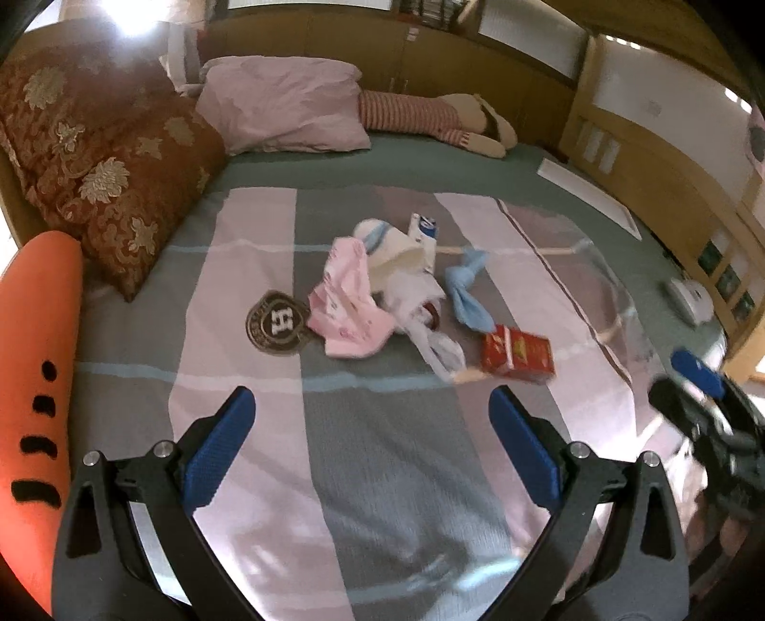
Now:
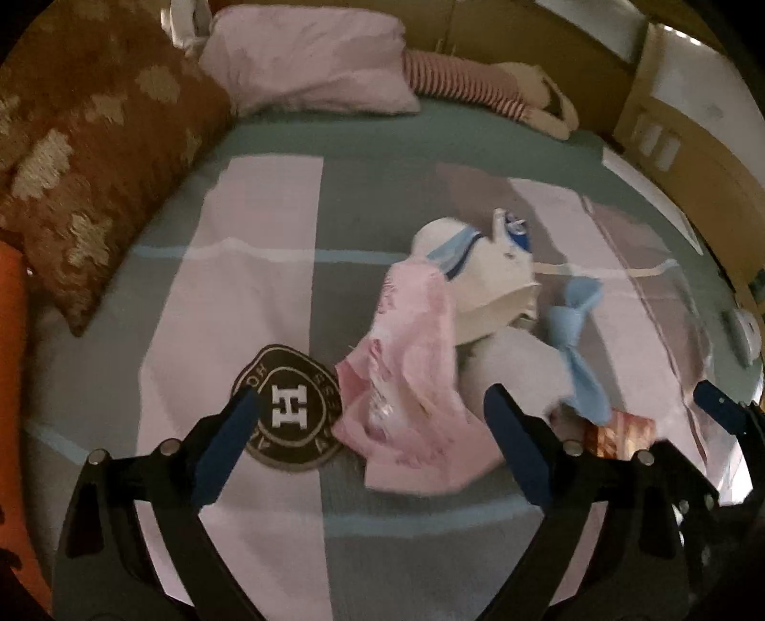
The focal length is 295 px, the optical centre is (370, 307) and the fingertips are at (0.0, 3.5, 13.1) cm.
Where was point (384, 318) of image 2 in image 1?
[331, 262]
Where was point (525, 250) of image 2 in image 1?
[431, 237]
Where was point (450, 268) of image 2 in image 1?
[373, 244]
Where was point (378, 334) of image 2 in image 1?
[328, 270]
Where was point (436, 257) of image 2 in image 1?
[365, 240]
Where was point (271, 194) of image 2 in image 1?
[263, 212]
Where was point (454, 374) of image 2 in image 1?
[369, 287]
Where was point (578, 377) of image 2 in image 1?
[465, 304]
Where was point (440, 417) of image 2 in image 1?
[362, 309]
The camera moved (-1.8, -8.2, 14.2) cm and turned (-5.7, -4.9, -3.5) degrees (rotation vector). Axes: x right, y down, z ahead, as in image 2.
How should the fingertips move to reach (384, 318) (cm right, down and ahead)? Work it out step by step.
In image 1: (331, 262)
Lens distortion: small
With the camera's turn undone = (331, 262) rotated by (5.7, 4.9, 3.5) degrees = (360, 230)
Disparity in y = 230 - 318 = -88 px
Pixels from centre = 230 - 307 = -77 px
Depth = (focal length * move down - pixels from centre * move ahead) / disparity = (295 * (-8.2) - (-77) * 14.2) / (-88) = (-2419 - (-1093.4)) / (-88) = -1325.6 / (-88) = 15.1 cm
Right of the camera = (x - centre x) * depth / focal length = (384 - 370) * 15.1 / 295 = 0.7 cm
Down from the camera = (y - centre y) * depth / focal length = (318 - 307) * 15.1 / 295 = 0.6 cm
From the fingertips = (right, down, depth) - fingertips = (0.7, 0.6, 15.1) - (0.0, 3.5, 13.1) = (0.7, -2.9, 2.0) cm
Between the fingers? no
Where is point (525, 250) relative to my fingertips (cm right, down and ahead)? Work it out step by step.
In image 1: (431, 237)
Lens distortion: too large to triangulate
Depth ≈ 25.2 cm
Right of the camera ≈ 14.9 cm
Down from the camera ≈ -5.6 cm
From the fingertips = (right, down, depth) - fingertips = (14.9, -5.6, 25.2) - (0.0, 3.5, 13.1) = (14.9, -9.1, 12.1) cm
Between the fingers? no
